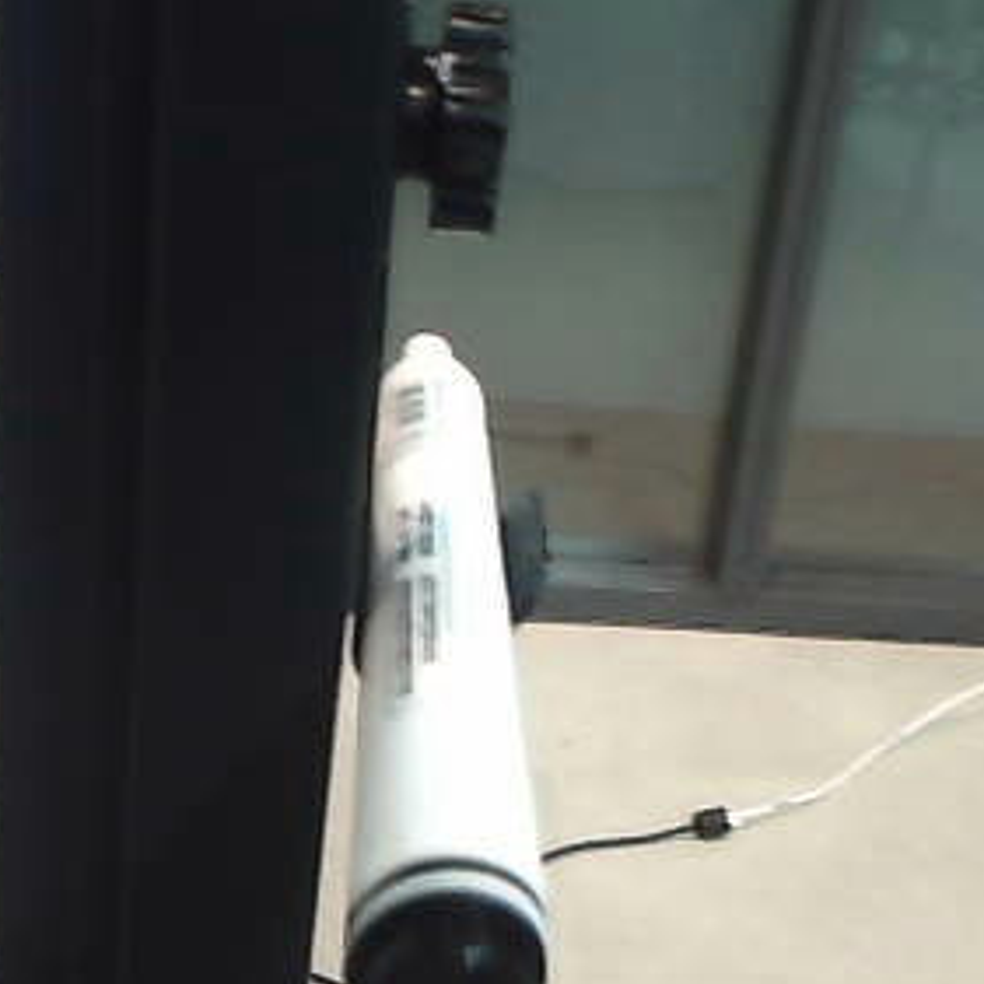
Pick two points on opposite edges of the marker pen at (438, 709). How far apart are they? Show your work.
True span ≈ 1.4 cm
Edge pixels: (358, 709), (520, 709)
Span in pixels = 520 − 358 = 162 px
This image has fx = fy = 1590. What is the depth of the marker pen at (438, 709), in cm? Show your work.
Depth = focal length × true span / span in pixels = 1590 × 1.4 / 162 = 13.7 cm
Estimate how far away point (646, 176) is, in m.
1.739
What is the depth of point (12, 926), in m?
0.169
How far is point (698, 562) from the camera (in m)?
1.952
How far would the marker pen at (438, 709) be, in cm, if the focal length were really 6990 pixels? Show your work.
Depth = focal length × true span / span in pixels = 6990 × 1.4 / 162 = 60.4 cm
